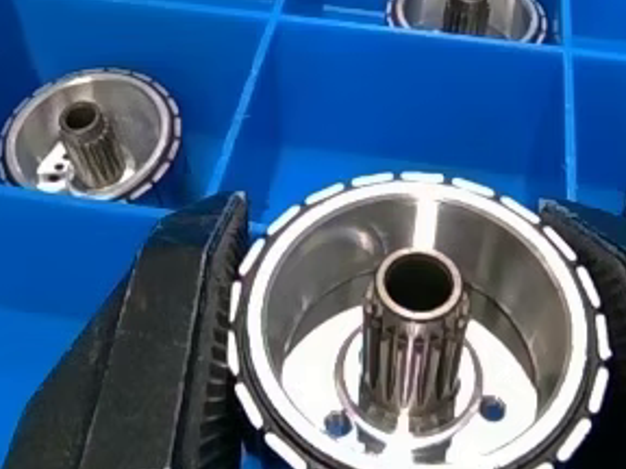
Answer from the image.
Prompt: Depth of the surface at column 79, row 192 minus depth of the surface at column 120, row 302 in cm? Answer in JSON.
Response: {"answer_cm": 7.5}

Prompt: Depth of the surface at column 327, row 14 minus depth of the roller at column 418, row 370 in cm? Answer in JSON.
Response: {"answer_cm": 12.0}

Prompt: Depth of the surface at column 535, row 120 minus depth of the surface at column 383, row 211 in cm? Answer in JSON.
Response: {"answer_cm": 7.0}

